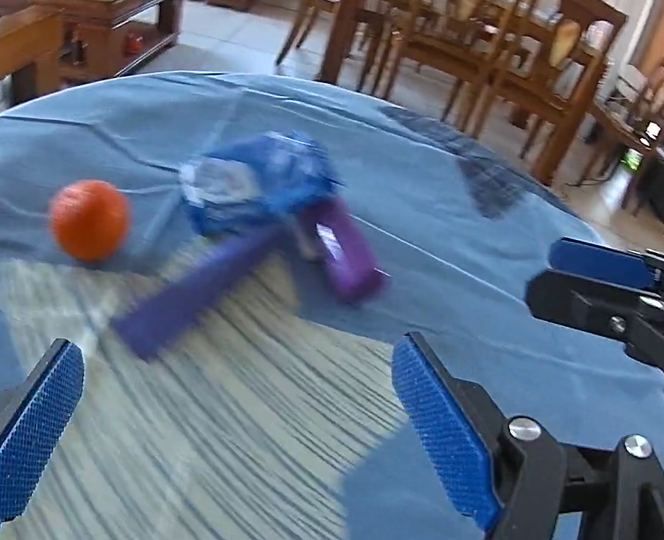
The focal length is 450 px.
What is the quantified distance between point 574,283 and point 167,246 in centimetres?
18.2

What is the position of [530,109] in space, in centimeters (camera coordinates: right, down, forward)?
(96.5, -70.6, 185.5)

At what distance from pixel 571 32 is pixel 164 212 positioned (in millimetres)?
1937

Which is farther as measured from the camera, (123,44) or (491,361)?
(123,44)

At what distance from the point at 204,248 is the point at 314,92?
8.36 inches

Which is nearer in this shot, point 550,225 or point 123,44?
point 550,225

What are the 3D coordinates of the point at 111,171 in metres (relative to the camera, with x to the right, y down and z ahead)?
(-0.125, -0.056, 0.228)

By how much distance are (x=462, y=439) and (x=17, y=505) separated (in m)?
0.086

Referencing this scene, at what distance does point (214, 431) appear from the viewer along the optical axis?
15.8cm

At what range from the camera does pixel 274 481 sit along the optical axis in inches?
5.98

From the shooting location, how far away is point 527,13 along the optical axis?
4.875 ft

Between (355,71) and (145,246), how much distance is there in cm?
239.4

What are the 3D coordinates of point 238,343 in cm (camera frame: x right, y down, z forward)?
(-3.9, 3.2, 18.7)

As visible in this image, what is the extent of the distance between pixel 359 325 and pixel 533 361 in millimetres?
108

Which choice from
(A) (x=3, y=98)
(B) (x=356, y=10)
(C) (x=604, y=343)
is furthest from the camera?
(B) (x=356, y=10)

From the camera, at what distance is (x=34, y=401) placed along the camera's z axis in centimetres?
7.4

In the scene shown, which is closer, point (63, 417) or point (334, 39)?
point (63, 417)

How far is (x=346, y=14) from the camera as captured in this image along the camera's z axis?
1846 mm

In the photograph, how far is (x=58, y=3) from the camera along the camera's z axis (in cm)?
124.3

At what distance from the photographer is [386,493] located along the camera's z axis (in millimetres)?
161

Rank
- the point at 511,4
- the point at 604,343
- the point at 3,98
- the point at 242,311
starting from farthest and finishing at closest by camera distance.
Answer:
the point at 511,4 > the point at 3,98 > the point at 604,343 > the point at 242,311

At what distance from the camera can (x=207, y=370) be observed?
174 mm

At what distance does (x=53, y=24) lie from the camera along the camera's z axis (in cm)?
78.7
